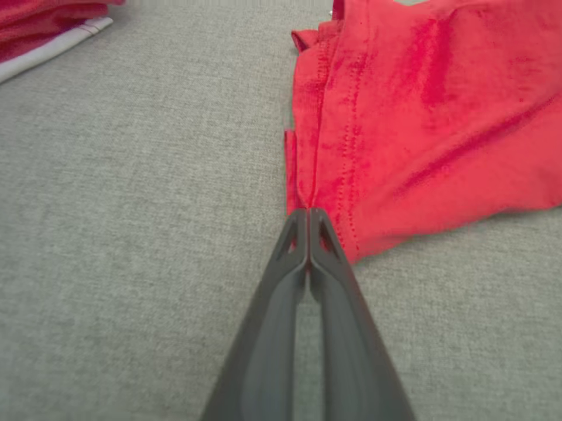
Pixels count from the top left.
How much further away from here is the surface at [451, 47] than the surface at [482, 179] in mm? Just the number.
21
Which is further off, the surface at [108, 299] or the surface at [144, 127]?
surface at [144, 127]
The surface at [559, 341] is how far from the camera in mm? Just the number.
102
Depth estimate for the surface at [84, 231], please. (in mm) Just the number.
113
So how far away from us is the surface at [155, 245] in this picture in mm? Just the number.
112
